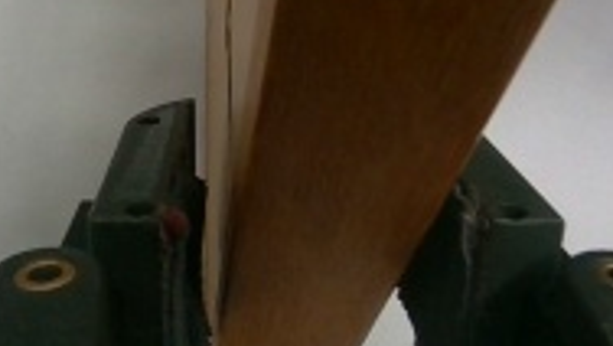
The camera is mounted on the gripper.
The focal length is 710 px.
Point (604, 295) is how far from the camera, in centimeters? Looks like 7.2 cm.
Depth estimate for point (520, 210), please. Answer in centimeters. Roughly 8.0 cm from the viewpoint.
Depth reading at point (119, 4), in centimeters? 18.7 cm.
